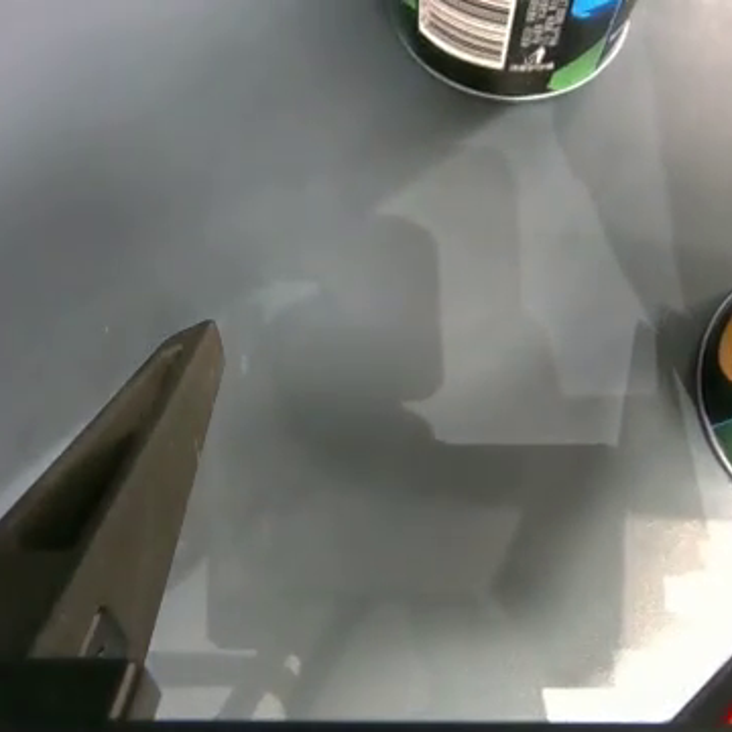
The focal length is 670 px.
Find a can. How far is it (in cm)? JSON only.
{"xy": [509, 49], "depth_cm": 16.0}
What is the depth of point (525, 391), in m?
0.16
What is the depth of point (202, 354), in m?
0.12
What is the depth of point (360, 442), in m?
0.16
